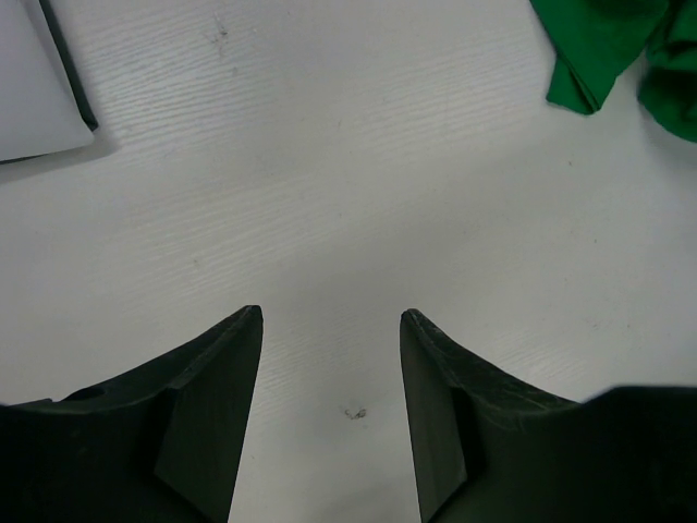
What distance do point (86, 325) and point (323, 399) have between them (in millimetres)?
167

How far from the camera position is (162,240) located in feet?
0.880

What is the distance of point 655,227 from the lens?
1.160 feet

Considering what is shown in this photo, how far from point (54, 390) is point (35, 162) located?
0.143 meters

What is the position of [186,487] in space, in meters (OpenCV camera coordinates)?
(-0.031, 0.043, 0.082)

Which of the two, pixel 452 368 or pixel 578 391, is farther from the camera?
pixel 578 391

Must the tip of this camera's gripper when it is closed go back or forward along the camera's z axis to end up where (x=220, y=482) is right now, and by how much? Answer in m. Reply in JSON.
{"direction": "back", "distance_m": 0.046}

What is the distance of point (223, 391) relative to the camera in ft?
0.345

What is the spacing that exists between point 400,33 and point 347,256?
151 mm

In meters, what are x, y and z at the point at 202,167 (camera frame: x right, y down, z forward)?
(-0.089, -0.063, 0.265)

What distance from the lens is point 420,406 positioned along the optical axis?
10.7 centimetres

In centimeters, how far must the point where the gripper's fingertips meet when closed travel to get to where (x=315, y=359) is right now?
16.6

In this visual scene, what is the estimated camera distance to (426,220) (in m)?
0.306

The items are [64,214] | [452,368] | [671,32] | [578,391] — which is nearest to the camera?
[452,368]

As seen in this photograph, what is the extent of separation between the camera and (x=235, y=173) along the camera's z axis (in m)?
0.270

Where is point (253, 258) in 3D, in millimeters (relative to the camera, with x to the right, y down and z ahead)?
(-60, -6, 283)

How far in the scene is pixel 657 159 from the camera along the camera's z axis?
13.43 inches

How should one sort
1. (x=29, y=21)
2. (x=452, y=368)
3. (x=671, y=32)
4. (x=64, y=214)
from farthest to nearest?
(x=671, y=32) > (x=64, y=214) > (x=29, y=21) > (x=452, y=368)

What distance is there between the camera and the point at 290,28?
261 millimetres

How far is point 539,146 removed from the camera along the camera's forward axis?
1.033 feet

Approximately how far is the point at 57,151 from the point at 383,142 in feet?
0.632

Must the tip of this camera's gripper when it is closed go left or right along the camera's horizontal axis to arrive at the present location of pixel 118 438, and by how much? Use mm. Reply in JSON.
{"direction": "left", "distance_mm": 25}

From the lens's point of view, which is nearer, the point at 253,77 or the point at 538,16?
the point at 253,77

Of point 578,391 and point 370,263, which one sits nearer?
point 370,263

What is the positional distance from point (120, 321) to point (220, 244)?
0.081 metres

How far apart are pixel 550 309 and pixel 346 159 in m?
0.207

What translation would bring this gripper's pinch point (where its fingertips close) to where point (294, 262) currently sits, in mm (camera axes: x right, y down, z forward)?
(-28, -21, 141)
